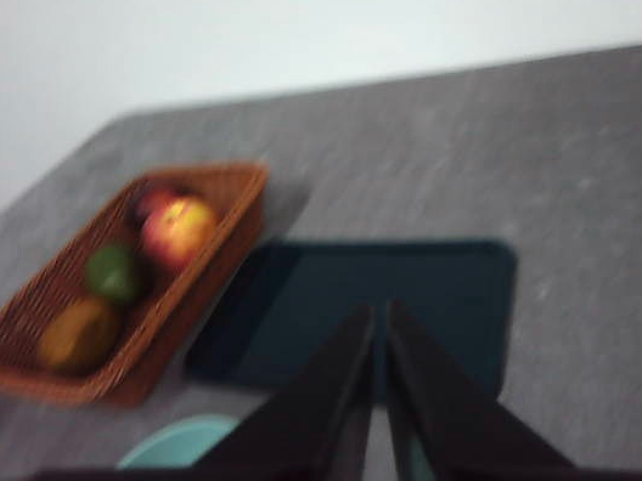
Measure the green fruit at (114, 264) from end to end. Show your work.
Actual span ≈ 5.5 cm
Opposite edges: (114, 244), (114, 301)
Span in pixels = 301 − 244 = 57 px
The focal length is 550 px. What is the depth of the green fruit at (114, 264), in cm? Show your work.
Depth = focal length × actual span / span in pixels = 550 × 5.5 / 57 = 53.1 cm
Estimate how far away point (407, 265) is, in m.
0.486
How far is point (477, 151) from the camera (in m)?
0.594
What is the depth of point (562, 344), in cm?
38.4
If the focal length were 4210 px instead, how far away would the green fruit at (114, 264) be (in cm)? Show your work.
Depth = focal length × actual span / span in pixels = 4210 × 5.5 / 57 = 406.2 cm
